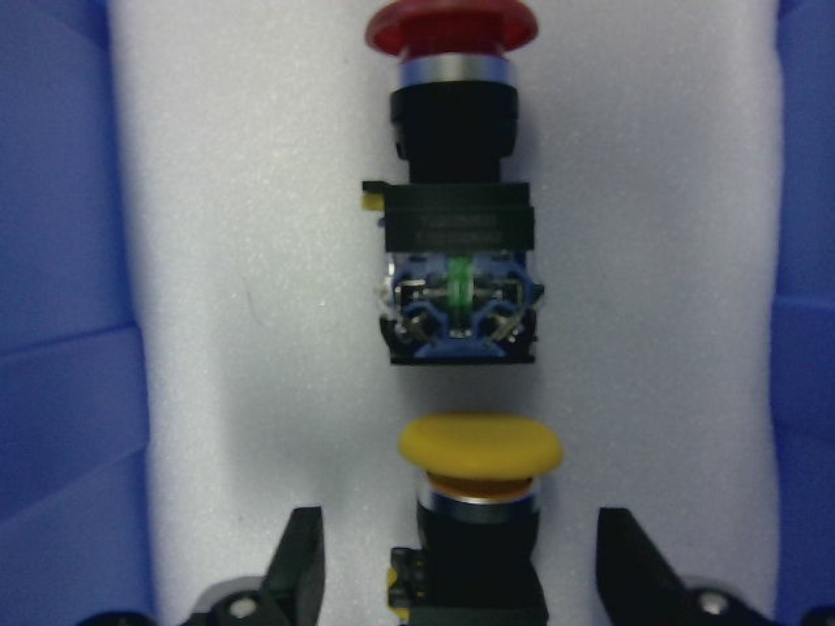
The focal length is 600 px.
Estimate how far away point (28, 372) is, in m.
0.14
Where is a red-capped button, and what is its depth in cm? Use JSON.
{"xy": [412, 26], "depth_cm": 13.5}
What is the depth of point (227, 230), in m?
0.18
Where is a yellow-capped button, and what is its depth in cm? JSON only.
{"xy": [474, 446], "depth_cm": 14.5}
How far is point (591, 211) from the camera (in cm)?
17.8
